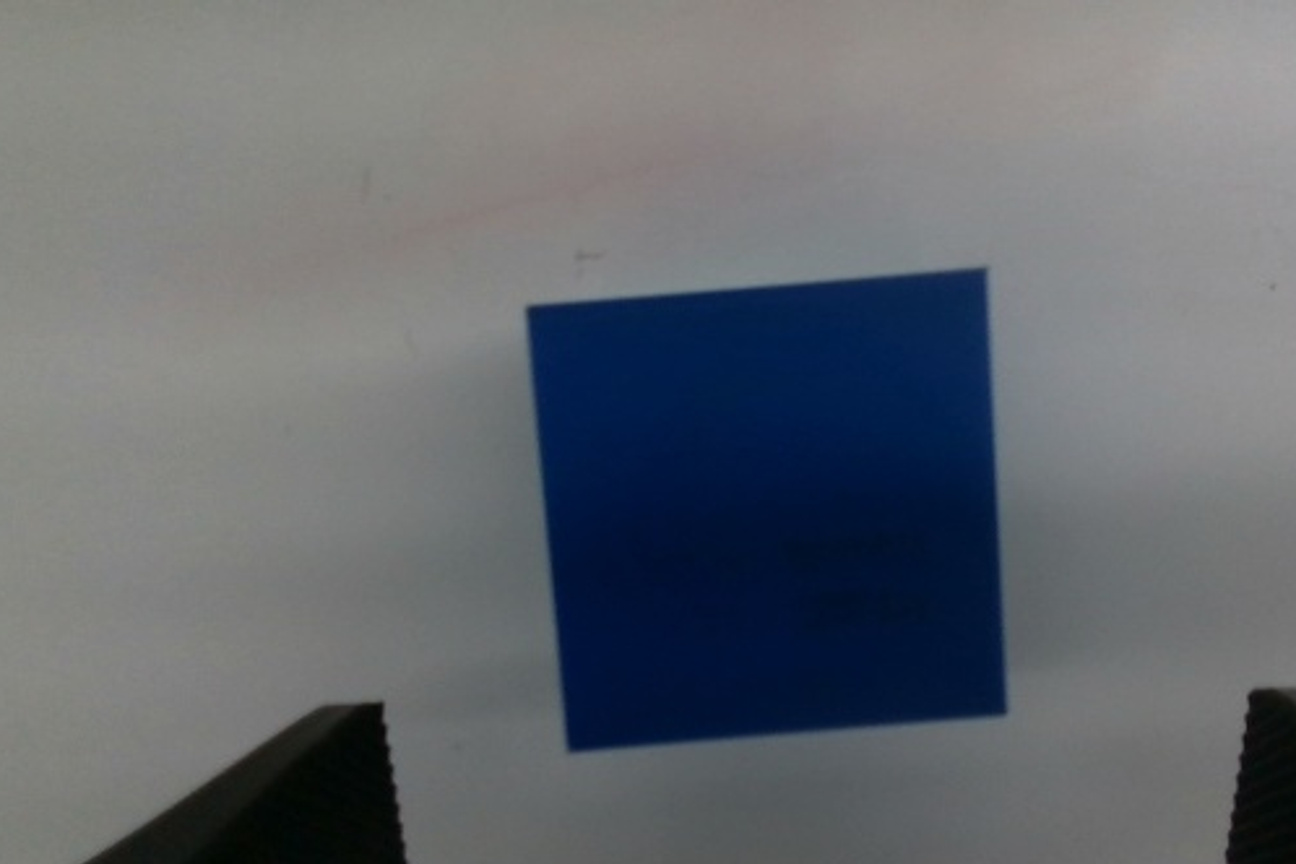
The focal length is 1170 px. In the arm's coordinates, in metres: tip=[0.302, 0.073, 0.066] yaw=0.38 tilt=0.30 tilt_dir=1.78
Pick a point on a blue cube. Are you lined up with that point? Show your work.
Blue cube: at (771, 508)
Going straight down, the gripper lands at: (820, 748)
Offset right in the picture ≈ -0.006 m
Offset up in the picture ≈ 0.027 m
Picture right, in the arm's axes = (cos(yaw), sin(yaw)) = (cos(0.38), sin(0.38)) = (0.929, 0.371)
Picture up, in the arm's axes = (-sin(yaw), cos(yaw)) = (-0.371, 0.929)
Move = offset right × picture right + offset up × picture up = -0.006 × (0.929, 0.371) + 0.027 × (-0.371, 0.929) = (-0.016, 0.023) m
Goal = tip + move = (0.302, 0.073) + (-0.016, 0.023) = (0.286, 0.096) m
Length of the move = √((-0.016)² + 0.023²) = 0.028 m
Lined up (within 0.02 m)? 0.028 ≥ 0.02, so no
